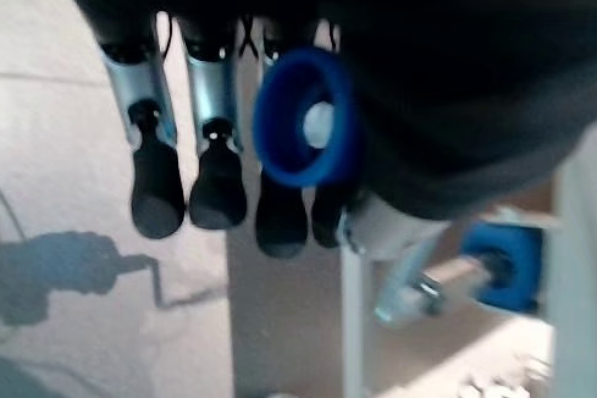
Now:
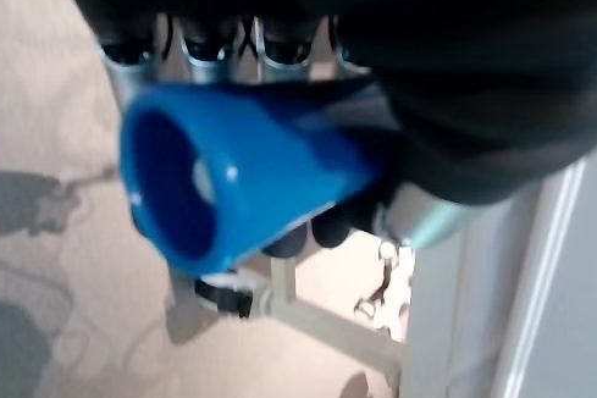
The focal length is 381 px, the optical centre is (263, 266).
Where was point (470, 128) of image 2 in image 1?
on the gripper
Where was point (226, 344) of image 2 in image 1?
out of view
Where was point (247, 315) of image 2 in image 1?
out of view
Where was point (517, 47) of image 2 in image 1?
on the gripper
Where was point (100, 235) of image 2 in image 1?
[180, 357]
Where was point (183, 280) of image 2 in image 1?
out of view
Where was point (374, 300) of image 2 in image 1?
out of view
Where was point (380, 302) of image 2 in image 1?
out of view
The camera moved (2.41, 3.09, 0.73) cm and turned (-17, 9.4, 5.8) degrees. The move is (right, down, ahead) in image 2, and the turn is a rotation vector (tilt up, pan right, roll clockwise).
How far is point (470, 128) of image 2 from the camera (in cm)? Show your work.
In image 1: it moves with the camera, so can't triangulate
Depth ≈ 5.9 cm
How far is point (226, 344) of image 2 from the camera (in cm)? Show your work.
In image 1: out of view, so can't triangulate
Depth ≈ 83.4 cm
